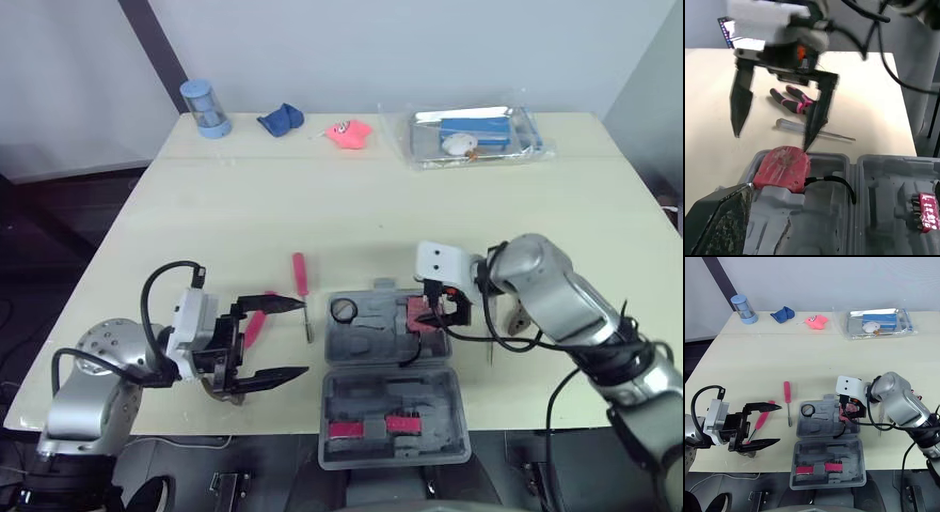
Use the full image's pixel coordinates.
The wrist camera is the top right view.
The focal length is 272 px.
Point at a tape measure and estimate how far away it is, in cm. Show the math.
Pixel: (782, 169)
Endpoints: (760, 166), (809, 170)
Size in the image = sqrt((809 - 760)^2 + (170 - 166)^2) = 49 px
Real size ≈ 5.9 cm
Depth = focal length * real size / size in the image = 272 * 5.9 / 49 = 32.8 cm
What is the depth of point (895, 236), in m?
0.241
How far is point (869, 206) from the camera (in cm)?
27.0
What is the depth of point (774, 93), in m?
0.484
